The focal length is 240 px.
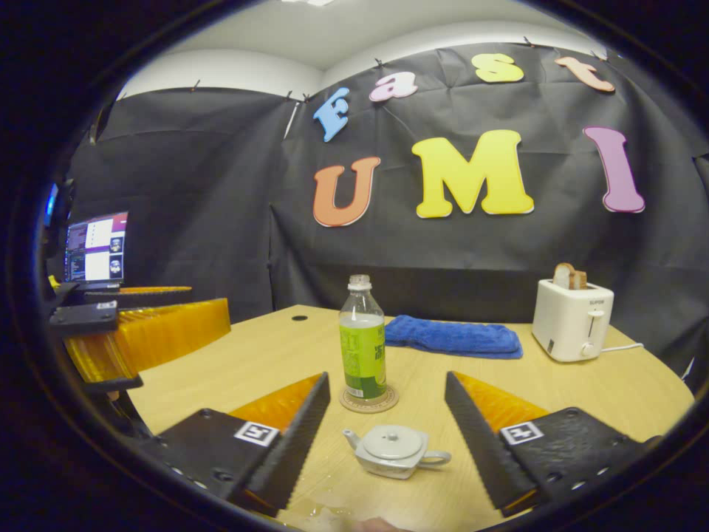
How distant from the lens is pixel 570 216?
40.0 centimetres

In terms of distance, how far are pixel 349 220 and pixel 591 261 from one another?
79.4 cm

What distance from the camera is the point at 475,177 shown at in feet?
1.892

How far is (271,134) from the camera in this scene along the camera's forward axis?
45.11 inches

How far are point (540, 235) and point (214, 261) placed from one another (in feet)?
4.066

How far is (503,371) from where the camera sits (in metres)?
0.325

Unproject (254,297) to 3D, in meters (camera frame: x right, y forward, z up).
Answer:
(-0.482, 1.057, -0.164)

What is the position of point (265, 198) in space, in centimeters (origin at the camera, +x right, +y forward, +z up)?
(-46.5, 111.7, 38.8)

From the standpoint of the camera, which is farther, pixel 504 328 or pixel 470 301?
pixel 470 301

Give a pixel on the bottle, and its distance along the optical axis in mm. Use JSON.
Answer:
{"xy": [362, 347], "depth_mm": 272}

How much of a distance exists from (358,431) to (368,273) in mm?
599

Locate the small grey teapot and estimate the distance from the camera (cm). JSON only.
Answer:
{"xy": [395, 449], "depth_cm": 12.6}

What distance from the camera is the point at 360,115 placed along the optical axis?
881mm

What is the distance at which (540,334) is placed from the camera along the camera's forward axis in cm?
39.3

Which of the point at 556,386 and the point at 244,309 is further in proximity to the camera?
the point at 244,309

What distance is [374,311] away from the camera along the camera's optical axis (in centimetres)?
28.3

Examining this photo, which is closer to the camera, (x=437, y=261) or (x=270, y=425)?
(x=270, y=425)

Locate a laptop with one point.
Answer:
(95, 248)

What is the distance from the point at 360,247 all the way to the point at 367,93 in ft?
2.913

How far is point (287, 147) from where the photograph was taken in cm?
116.0
